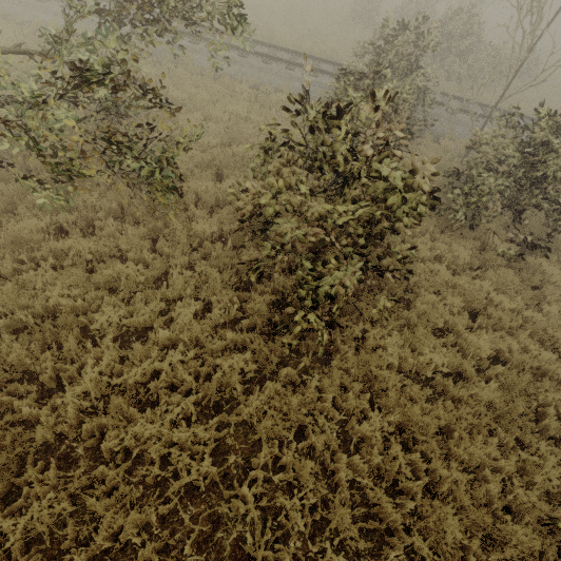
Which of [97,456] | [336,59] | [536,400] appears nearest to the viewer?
[97,456]

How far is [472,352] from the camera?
256 inches

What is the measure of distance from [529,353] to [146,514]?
6.89 m

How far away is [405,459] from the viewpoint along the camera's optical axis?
16.1ft

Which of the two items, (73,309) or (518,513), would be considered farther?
(73,309)

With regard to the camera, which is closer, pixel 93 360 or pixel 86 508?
pixel 86 508

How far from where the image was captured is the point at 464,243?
865 centimetres

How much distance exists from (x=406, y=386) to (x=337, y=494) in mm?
2278

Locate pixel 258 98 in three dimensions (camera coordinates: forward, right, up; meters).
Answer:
(11.88, -0.73, 6.41)

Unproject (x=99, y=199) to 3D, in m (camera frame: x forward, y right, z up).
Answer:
(7.41, -3.83, 1.72)

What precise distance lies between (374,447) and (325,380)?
3.95ft

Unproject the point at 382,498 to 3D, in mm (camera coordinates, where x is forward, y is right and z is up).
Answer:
(4406, 1351, -2869)

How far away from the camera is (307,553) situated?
429cm

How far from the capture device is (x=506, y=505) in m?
4.94

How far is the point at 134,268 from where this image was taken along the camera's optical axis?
234 inches

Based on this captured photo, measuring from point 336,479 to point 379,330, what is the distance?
8.92 feet

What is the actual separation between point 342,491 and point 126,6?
8033 millimetres

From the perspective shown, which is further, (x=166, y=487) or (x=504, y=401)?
(x=504, y=401)

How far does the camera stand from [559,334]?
6.79 meters

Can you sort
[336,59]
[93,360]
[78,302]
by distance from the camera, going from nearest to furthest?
[93,360], [78,302], [336,59]

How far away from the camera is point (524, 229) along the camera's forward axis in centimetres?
948

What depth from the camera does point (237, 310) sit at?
6521mm

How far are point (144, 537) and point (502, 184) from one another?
9629 millimetres
